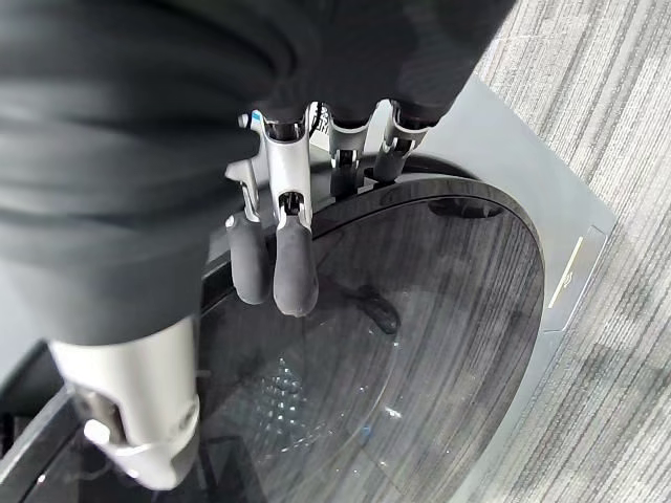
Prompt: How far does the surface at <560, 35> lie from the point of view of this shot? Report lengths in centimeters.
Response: 54 centimeters.

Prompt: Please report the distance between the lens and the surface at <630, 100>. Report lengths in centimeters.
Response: 47 centimeters.

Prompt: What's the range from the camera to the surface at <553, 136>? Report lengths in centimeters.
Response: 54 centimeters.

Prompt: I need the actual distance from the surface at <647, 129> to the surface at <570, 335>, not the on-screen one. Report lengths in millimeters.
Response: 307 millimeters.

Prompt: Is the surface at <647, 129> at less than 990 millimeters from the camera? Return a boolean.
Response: True

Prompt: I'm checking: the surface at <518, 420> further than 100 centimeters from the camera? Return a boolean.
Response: False

